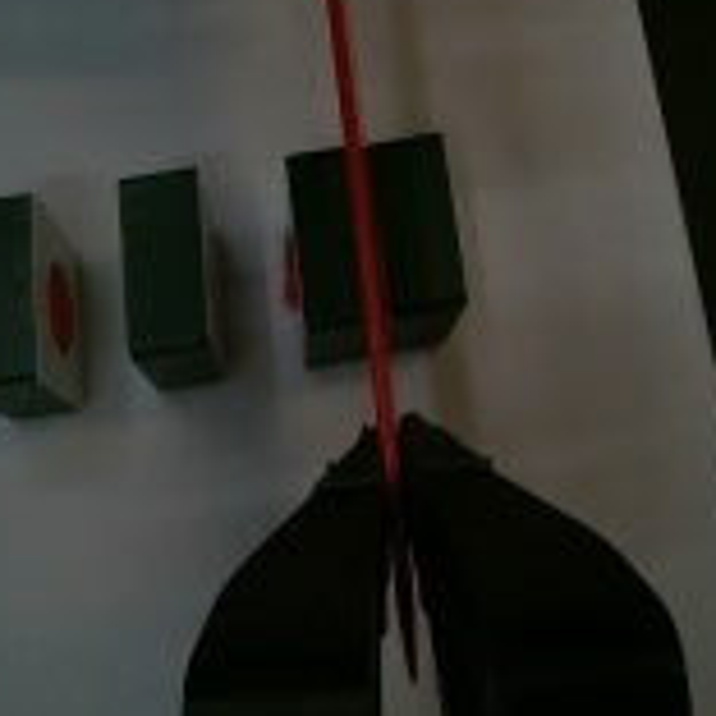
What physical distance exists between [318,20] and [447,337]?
8.2 cm

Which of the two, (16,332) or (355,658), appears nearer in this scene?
(355,658)

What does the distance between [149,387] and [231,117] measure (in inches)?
2.38

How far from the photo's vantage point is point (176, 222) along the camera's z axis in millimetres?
155

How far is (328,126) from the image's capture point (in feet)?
0.645

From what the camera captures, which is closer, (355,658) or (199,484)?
(355,658)

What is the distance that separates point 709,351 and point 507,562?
0.413 feet

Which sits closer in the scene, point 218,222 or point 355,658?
point 355,658

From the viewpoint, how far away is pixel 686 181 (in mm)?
194

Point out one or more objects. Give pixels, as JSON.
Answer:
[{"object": "knife", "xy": [341, 75]}]

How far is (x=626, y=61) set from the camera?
202 mm

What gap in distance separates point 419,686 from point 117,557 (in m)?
0.076

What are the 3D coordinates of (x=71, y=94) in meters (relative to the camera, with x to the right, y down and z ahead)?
(-0.080, -0.055, 0.198)

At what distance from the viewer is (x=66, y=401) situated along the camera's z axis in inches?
6.57

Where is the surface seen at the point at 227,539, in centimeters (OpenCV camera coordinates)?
(-3.2, 3.3, 17.4)

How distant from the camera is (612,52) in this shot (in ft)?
0.665

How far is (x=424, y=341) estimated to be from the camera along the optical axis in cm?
17.8

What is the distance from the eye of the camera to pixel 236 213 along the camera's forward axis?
191mm
